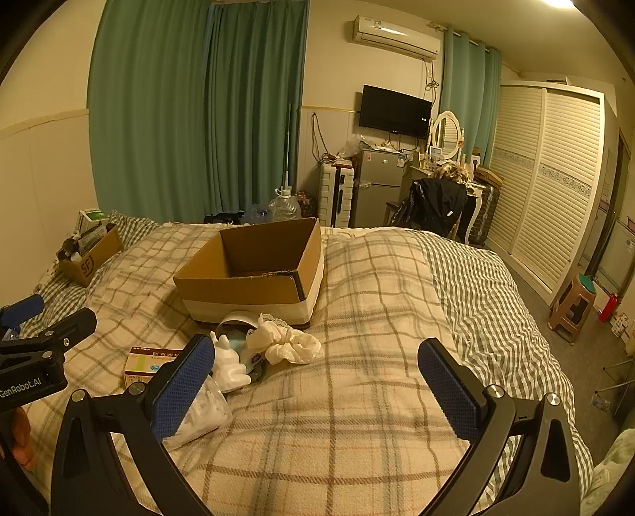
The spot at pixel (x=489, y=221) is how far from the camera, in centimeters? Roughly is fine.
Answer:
Approximately 223 centimeters
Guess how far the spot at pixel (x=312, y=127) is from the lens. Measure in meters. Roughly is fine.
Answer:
Approximately 2.09 meters
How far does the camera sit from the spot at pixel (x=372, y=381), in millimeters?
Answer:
Approximately 220 millimeters
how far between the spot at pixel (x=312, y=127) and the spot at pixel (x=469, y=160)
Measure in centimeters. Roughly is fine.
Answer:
Approximately 177 centimeters
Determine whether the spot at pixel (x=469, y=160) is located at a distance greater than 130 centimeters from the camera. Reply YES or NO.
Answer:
YES
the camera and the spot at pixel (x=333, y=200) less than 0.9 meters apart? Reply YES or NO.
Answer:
NO
